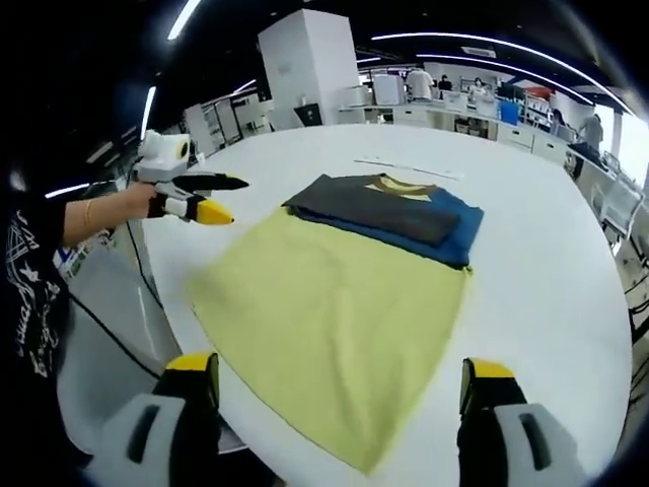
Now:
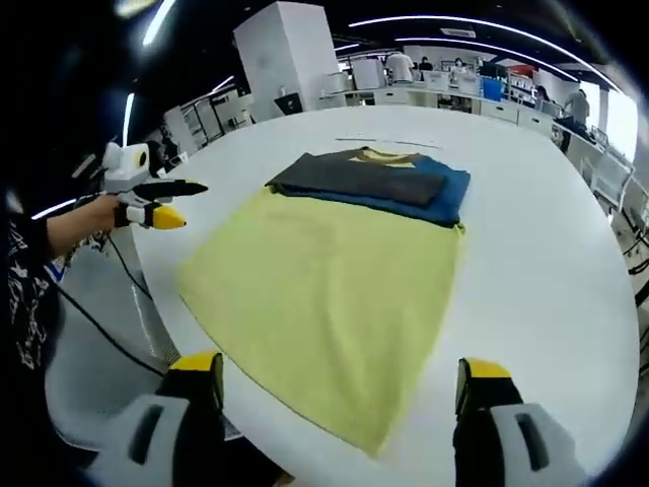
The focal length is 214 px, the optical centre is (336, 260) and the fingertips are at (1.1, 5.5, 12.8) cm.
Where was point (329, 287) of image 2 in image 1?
[337, 320]
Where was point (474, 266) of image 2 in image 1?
[477, 309]
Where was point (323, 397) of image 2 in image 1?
[323, 417]
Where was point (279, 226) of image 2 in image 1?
[293, 252]
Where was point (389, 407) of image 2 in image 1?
[385, 432]
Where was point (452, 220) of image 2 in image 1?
[462, 262]
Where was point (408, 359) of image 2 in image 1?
[407, 393]
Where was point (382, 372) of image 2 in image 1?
[381, 402]
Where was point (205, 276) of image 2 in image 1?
[216, 292]
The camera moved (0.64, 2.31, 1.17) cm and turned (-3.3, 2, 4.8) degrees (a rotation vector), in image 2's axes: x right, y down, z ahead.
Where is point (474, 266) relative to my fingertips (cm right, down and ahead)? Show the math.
In image 1: (477, 309)
Lens distortion: too large to triangulate
Depth by eye ≈ 18.3 cm
Right of the camera ≈ 13.9 cm
Down from the camera ≈ 0.6 cm
Offset = (right, down, depth) − fingertips = (13.9, 0.6, 18.3) − (1.1, 5.5, 12.8) = (12.8, -4.9, 5.5) cm
Would the fingertips close on that exact spot? no
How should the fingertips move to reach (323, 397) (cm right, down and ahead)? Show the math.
In image 1: (323, 417)
Lens distortion: too large to triangulate
Depth by eye ≈ 13.6 cm
Right of the camera ≈ -0.9 cm
Down from the camera ≈ 10.2 cm
Offset = (right, down, depth) − fingertips = (-0.9, 10.2, 13.6) − (1.1, 5.5, 12.8) = (-2.0, 4.7, 0.8) cm
Would the fingertips close on that exact spot? no
